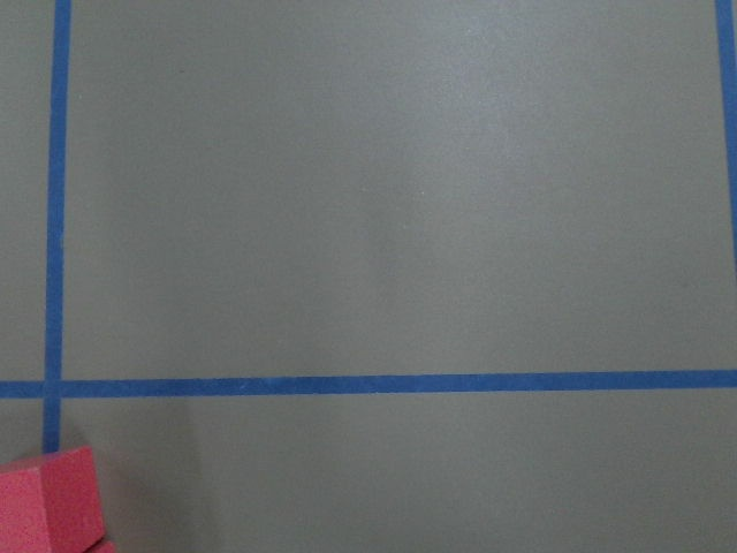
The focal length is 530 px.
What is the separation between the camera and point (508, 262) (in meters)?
0.30

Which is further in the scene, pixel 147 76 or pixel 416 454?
pixel 147 76

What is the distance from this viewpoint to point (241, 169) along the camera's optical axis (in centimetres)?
31.1

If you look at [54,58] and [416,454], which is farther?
[54,58]

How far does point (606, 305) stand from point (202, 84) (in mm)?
268

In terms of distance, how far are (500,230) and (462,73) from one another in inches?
3.80

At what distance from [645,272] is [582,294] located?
38 mm

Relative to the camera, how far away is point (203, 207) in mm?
310

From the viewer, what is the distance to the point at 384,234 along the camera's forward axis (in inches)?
12.07

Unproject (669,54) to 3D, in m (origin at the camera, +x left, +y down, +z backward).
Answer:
(-0.178, -0.130, -0.312)

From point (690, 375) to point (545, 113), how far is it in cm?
17.0

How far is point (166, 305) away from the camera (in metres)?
0.31

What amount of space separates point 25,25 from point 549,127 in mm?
321

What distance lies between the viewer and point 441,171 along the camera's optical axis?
309 mm

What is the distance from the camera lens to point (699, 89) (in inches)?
12.21

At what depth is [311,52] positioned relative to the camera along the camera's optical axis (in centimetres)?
31.6

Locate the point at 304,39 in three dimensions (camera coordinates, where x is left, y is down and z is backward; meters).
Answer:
(0.038, -0.140, -0.317)

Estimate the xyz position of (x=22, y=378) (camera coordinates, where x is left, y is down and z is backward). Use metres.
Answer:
(0.198, 0.060, -0.303)

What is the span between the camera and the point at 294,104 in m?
0.31

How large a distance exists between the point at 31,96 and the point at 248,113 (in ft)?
0.43
